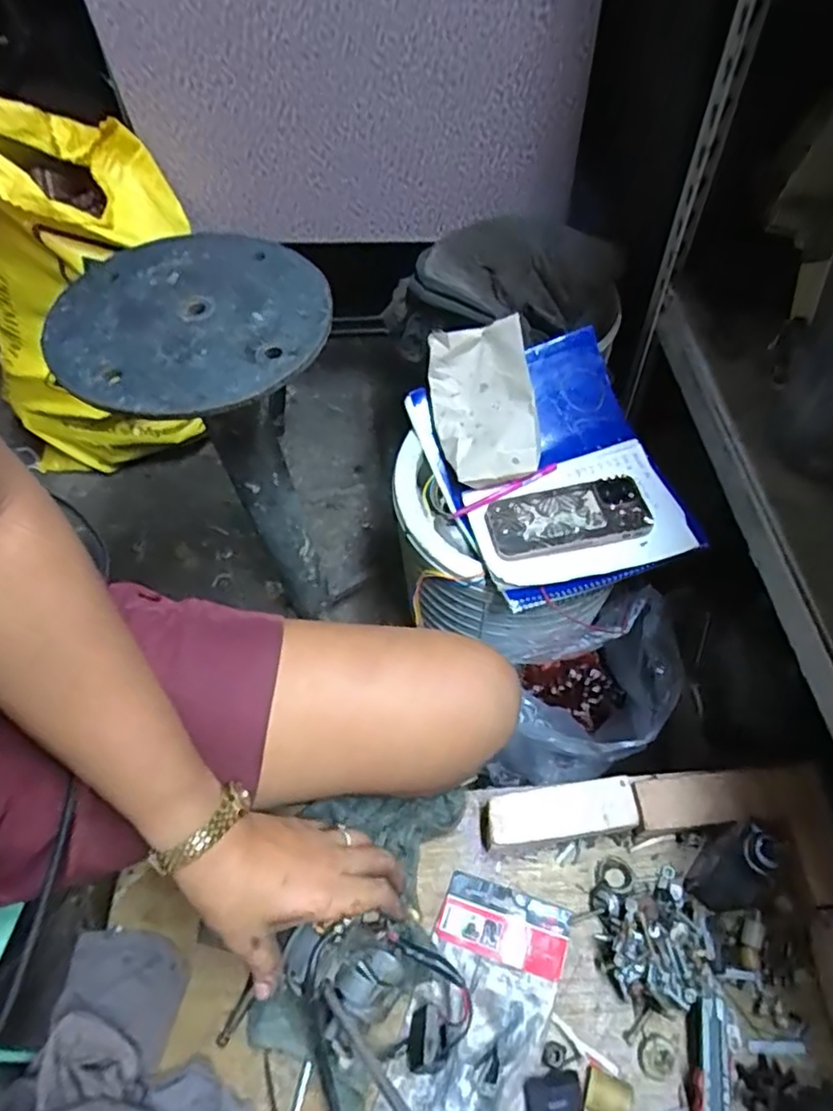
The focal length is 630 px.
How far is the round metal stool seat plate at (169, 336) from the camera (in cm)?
50.3
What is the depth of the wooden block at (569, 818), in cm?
52.5
